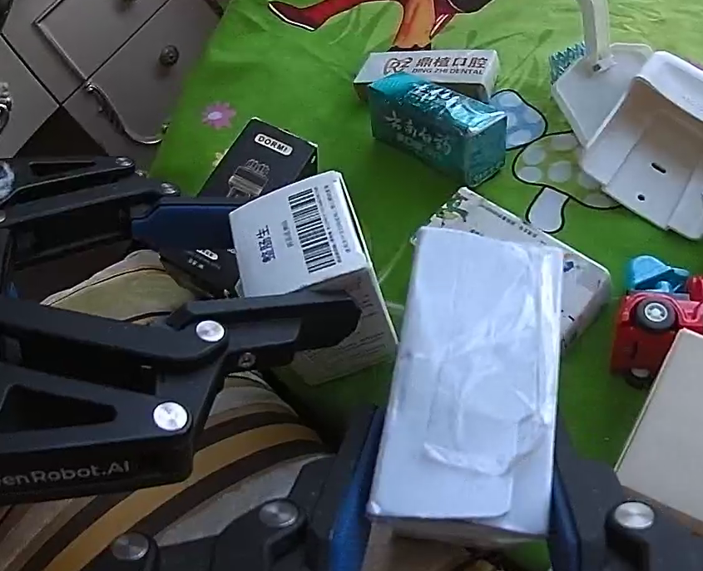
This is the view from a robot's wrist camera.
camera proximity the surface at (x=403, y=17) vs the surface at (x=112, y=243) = The surface at (x=112, y=243).
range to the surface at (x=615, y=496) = 7.7 centimetres.
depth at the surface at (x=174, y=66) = 60.6 centimetres.
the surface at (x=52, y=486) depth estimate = 8.6 centimetres.
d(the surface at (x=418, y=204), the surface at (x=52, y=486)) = 19.5 centimetres.
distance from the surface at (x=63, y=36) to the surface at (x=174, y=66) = 16.7 centimetres.
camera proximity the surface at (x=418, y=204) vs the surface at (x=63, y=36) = The surface at (x=418, y=204).
